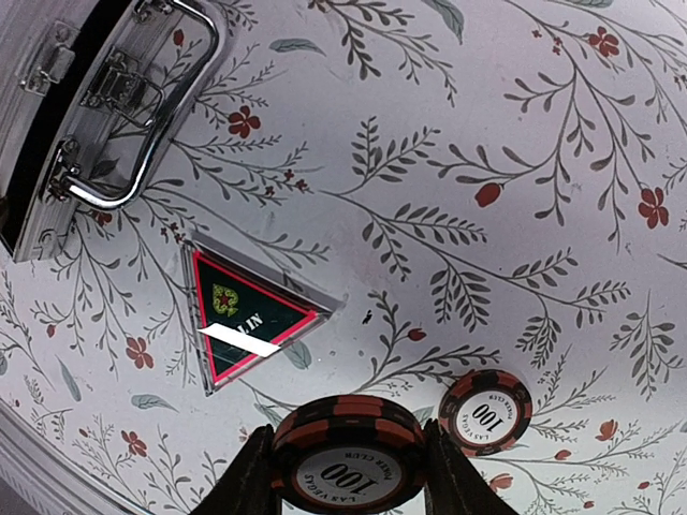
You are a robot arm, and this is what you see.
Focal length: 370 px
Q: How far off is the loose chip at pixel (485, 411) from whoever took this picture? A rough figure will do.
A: Around 0.13 m.
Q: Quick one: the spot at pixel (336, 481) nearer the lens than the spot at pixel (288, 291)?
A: Yes.
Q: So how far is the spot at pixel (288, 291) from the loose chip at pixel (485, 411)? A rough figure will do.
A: Around 0.09 m.
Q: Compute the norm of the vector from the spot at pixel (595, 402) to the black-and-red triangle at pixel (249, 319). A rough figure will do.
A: Around 0.16 m.
